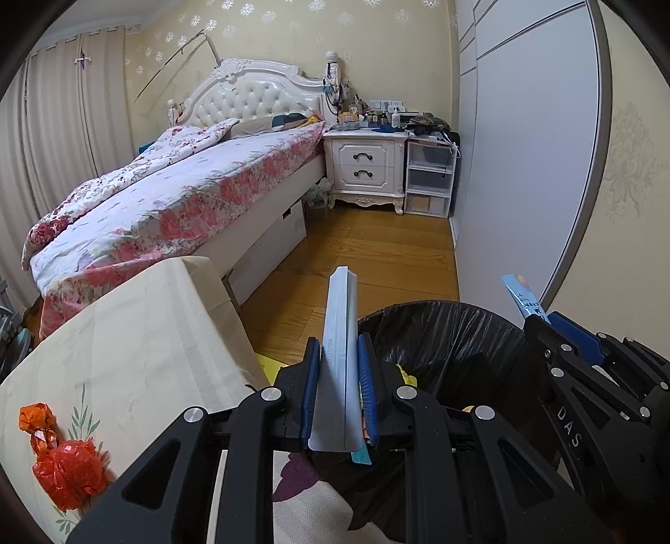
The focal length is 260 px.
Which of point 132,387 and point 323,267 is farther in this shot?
point 323,267

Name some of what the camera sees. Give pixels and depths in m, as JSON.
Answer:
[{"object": "cream tablecloth", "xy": [138, 347], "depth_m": 0.180}, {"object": "pale silver-grey sachet", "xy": [339, 356], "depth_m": 0.111}, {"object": "white nightstand", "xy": [364, 168], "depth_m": 1.555}, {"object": "bed", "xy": [168, 201], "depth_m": 0.596}, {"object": "black-lined trash bin", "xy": [452, 331], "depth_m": 0.285}]

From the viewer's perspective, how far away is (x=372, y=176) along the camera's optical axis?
1581 millimetres

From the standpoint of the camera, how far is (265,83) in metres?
1.582

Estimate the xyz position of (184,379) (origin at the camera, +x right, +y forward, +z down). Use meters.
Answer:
(-0.117, 0.158, 0.074)

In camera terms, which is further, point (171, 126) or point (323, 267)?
point (171, 126)

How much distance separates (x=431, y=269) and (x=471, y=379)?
104.8cm

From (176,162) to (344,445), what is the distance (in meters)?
1.688

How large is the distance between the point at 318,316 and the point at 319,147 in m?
1.097

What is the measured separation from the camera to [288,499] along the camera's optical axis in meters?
0.099

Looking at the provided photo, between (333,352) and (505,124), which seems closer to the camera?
(333,352)

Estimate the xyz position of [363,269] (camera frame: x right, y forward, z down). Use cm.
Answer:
(12.1, 127.1, -5.9)

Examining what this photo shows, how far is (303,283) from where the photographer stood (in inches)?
47.82

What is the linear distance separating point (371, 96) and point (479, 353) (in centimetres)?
198.4

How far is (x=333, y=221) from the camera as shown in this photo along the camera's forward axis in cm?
166.1

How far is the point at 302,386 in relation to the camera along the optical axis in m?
0.082

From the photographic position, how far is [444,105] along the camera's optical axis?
57.22 inches

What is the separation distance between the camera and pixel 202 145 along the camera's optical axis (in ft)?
4.488
